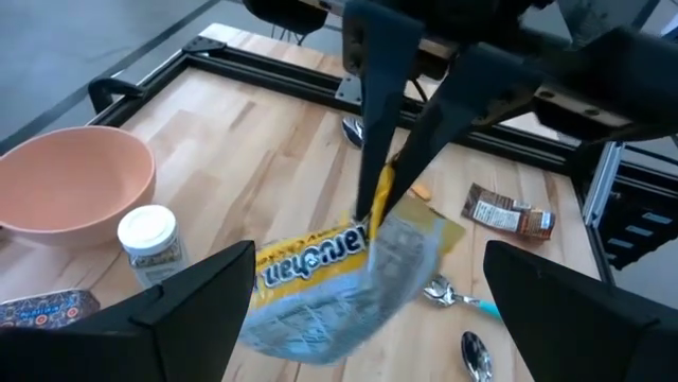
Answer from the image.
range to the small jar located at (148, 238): 28.1 cm.
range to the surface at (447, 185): 54.0 cm.
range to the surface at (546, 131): 67.2 cm.
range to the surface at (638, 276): 151.1 cm.
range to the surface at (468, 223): 49.5 cm.
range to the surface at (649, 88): 11.7 cm.
